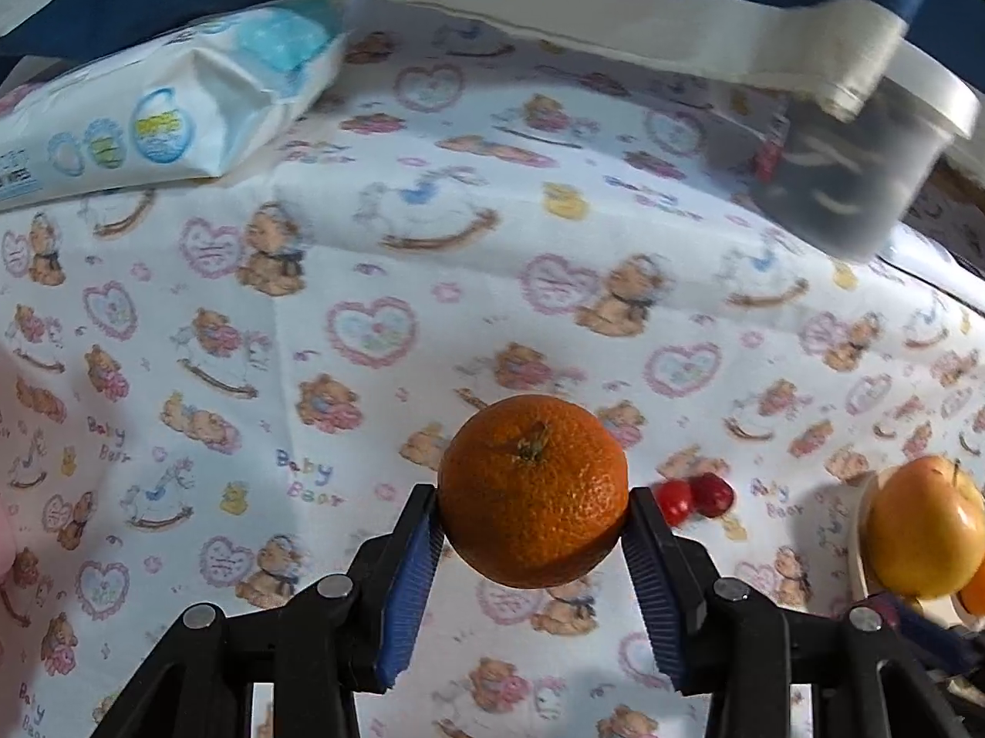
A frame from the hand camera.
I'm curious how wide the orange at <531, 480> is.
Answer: 1.8 in
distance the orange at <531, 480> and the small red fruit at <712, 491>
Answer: 6.5 in
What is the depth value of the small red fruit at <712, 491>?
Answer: 9.0 in
